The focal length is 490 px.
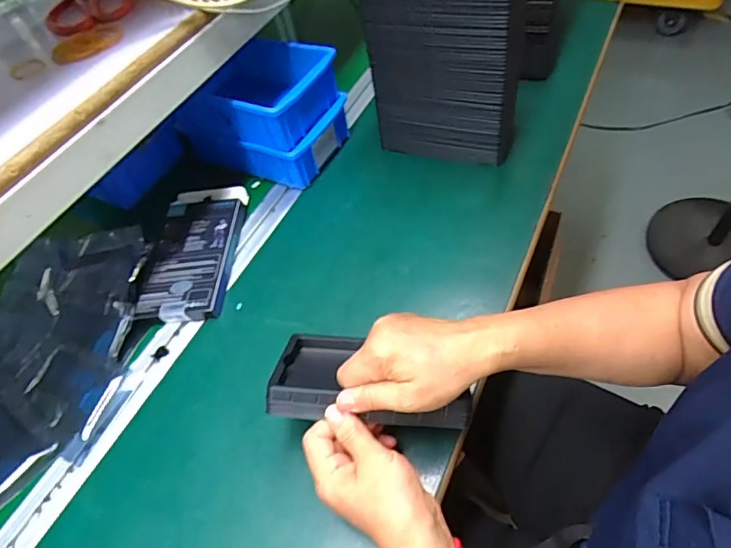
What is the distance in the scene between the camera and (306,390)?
38.0 cm

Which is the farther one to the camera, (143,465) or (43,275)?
(43,275)

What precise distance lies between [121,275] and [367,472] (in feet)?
1.259

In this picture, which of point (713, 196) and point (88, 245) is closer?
point (88, 245)

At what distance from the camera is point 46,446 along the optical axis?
1.592 ft

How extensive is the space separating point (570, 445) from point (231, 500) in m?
0.342

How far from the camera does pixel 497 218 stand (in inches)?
22.80

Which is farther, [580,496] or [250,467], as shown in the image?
[580,496]

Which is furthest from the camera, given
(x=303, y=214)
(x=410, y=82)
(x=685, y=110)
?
(x=685, y=110)

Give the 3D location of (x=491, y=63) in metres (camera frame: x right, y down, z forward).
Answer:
(0.134, -0.223, 0.510)

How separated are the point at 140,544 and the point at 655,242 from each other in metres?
1.399

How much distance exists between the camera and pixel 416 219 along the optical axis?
23.07 inches

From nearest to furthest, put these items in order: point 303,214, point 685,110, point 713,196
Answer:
1. point 303,214
2. point 713,196
3. point 685,110

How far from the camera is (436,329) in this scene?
36.8 cm

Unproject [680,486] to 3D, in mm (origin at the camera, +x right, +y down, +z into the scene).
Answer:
(177, 119, 262)

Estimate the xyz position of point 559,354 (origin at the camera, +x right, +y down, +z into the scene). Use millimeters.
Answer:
(151, 63, 369)

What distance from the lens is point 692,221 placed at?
4.284 feet

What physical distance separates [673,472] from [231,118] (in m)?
0.553

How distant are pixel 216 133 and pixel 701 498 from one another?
0.612 m

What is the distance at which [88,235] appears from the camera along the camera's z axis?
1.980 feet

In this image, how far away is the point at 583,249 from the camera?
1337 mm

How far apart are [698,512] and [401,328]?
0.682 feet

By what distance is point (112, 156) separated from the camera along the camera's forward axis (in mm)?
435
